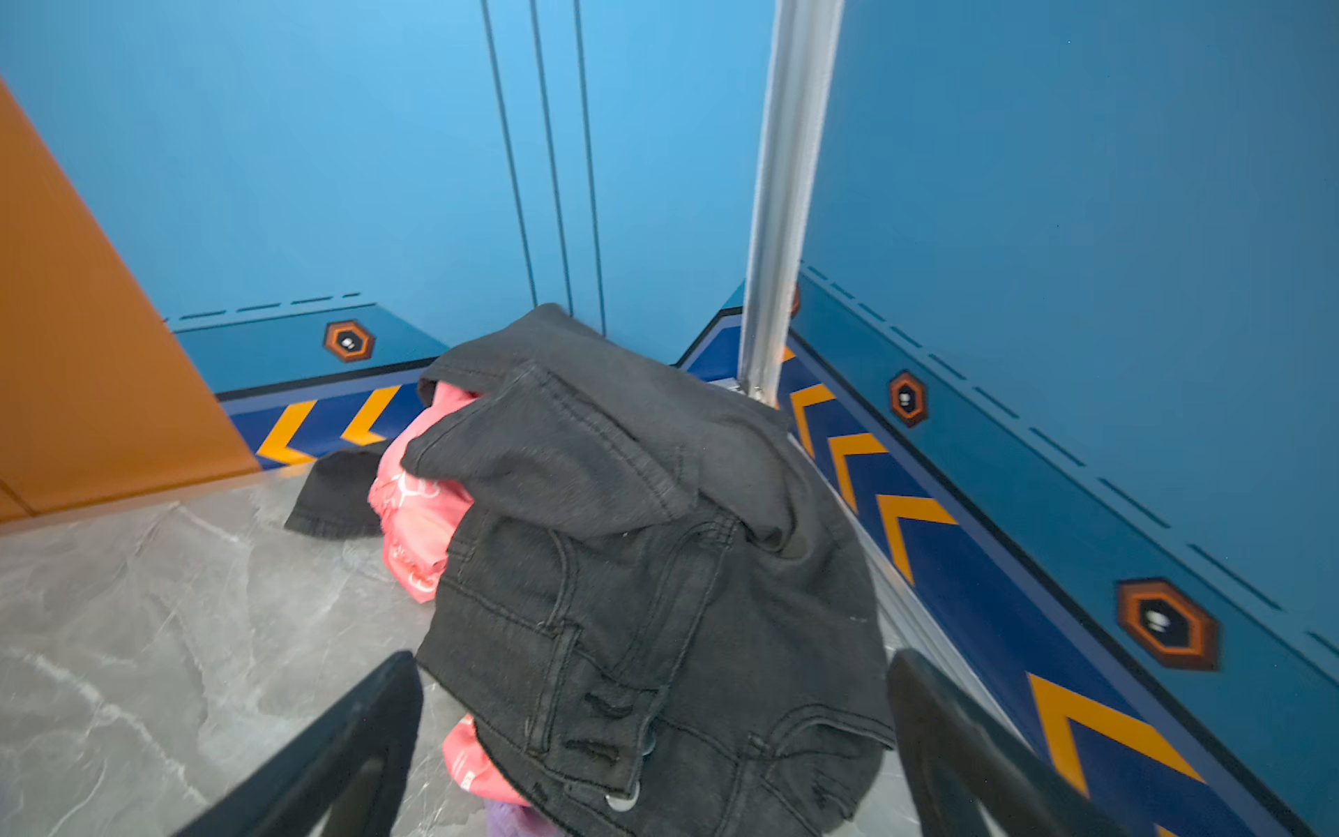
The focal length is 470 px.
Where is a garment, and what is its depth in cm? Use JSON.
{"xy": [657, 591], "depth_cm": 30.3}
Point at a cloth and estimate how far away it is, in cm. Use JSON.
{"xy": [420, 507], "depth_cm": 34.9}
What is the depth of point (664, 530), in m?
0.323
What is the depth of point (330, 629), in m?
0.362
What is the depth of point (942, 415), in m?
0.366
